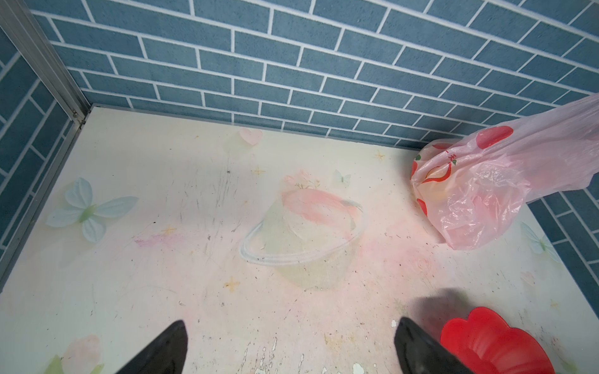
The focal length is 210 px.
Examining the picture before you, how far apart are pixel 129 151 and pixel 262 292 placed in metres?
0.36

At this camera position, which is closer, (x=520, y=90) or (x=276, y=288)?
(x=276, y=288)

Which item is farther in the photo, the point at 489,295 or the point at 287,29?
the point at 489,295

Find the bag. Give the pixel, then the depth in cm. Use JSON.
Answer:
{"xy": [481, 201], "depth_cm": 45.7}

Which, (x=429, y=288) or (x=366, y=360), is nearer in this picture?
(x=366, y=360)

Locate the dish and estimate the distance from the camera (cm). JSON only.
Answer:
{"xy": [487, 346], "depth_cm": 37.3}

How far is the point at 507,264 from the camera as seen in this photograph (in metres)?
0.54

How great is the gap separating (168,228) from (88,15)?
0.34 m

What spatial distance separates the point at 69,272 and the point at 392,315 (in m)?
0.52

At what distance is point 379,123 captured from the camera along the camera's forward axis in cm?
59.2

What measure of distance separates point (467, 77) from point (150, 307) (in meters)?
0.73

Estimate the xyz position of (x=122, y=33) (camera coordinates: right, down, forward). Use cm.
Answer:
(-29.8, -24.0, 36.4)

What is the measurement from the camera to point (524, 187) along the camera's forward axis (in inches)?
18.25

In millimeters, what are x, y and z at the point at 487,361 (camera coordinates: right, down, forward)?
(340, 294, 373)

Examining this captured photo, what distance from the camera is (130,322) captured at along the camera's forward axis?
271mm

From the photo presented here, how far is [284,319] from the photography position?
32.7 cm

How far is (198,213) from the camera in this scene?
377mm

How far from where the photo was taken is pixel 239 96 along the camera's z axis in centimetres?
46.9

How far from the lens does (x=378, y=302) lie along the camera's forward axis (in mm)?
386
